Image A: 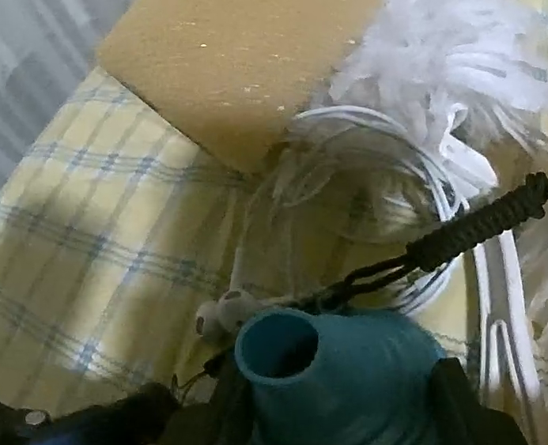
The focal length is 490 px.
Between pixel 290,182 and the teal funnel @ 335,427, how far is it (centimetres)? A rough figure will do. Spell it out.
nine centimetres
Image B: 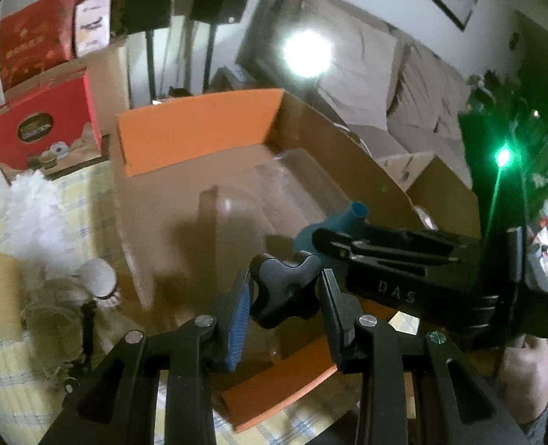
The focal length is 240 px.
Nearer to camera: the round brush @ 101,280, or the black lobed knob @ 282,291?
the black lobed knob
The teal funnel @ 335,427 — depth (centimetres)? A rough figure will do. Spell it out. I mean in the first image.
ten centimetres
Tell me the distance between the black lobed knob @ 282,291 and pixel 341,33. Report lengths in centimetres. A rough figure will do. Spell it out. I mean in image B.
ninety-nine centimetres
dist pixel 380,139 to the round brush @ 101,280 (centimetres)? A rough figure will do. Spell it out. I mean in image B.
one hundred six centimetres
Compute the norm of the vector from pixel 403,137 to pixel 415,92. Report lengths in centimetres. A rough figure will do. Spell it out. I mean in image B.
thirty-three centimetres
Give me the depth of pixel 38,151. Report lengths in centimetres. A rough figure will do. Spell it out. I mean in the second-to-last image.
twenty-nine centimetres
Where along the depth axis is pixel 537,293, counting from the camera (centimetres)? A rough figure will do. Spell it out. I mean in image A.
thirteen centimetres
